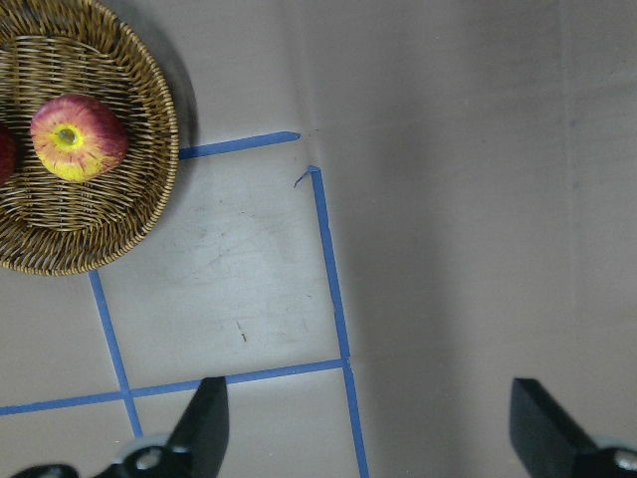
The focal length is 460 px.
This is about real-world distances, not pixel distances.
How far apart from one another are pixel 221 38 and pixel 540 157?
314 millimetres

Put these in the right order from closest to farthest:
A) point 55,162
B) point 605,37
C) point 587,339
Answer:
point 55,162
point 605,37
point 587,339

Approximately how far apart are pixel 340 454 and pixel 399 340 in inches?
5.66

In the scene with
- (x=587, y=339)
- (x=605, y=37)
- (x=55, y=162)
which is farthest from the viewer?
(x=587, y=339)

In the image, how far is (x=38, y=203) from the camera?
438 millimetres

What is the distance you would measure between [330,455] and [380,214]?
0.265 metres

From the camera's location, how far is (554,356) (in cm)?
47.2

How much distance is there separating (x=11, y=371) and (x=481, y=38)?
565 mm

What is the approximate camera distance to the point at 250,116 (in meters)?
0.424

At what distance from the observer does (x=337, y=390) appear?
0.479 m

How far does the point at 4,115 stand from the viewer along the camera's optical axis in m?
0.420

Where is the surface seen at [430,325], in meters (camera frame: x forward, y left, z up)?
(0.465, -0.108, -0.088)

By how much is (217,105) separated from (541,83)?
0.297 metres

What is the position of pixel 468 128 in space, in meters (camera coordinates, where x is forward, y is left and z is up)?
(0.427, -0.135, 0.101)

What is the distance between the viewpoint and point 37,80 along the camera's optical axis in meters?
0.412

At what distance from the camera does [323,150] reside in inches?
16.95

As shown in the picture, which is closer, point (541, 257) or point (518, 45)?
point (518, 45)

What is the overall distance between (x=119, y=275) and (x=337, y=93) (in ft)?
0.902

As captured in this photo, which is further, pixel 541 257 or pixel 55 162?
pixel 541 257

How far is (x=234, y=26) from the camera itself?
40.9 cm

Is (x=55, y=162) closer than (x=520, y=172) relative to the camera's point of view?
Yes

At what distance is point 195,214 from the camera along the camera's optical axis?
0.442 meters

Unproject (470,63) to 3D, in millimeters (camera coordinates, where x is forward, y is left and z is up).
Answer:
(416, -133, 158)
